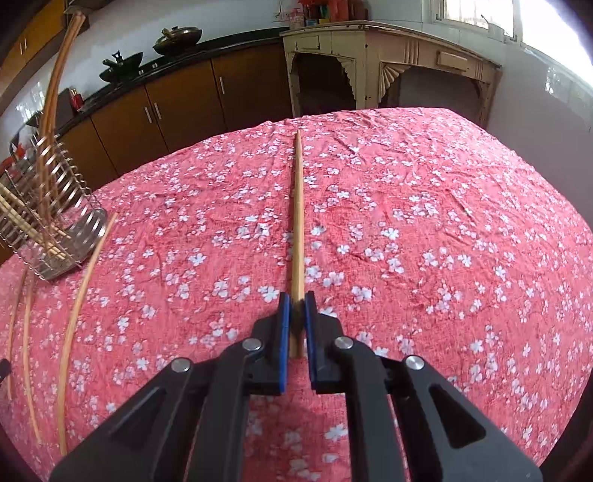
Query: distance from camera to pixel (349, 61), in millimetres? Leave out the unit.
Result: 508
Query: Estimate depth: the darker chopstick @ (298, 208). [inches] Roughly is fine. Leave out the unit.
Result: 7
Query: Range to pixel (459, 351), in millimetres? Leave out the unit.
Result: 97
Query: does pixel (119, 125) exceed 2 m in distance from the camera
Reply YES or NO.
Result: NO
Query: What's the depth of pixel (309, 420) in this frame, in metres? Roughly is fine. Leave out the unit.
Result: 0.09
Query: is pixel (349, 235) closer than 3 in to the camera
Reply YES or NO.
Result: NO
